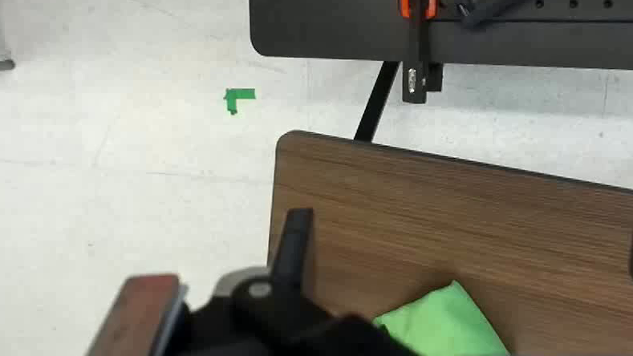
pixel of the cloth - [445, 325]
